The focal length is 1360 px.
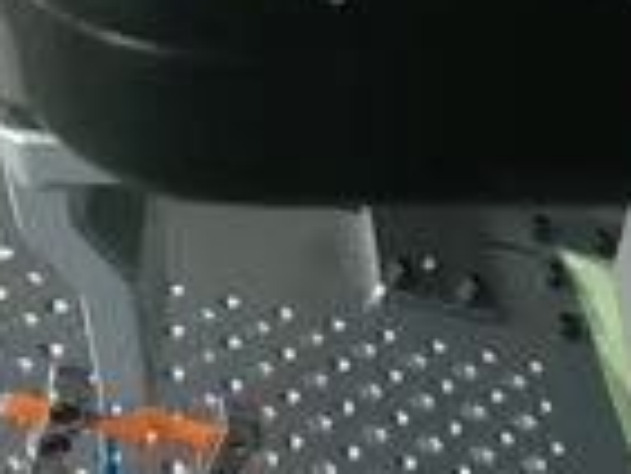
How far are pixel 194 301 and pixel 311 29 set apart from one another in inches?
15.34

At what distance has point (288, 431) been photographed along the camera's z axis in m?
0.437

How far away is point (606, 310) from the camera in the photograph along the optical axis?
1.794ft

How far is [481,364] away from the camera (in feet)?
1.633

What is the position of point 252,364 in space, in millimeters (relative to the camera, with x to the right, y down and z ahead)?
(-21, 43, 455)

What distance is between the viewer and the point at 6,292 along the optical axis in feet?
1.438

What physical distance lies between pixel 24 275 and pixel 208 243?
73mm

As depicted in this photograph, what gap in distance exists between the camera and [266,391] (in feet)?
1.467

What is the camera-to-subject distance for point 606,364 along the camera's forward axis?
1.720ft

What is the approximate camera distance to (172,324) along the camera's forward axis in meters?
0.456

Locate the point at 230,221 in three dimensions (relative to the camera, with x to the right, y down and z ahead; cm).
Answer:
(-3.2, -0.6, 50.7)

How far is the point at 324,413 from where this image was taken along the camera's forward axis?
1.473 ft

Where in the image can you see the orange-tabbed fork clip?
[105,422]
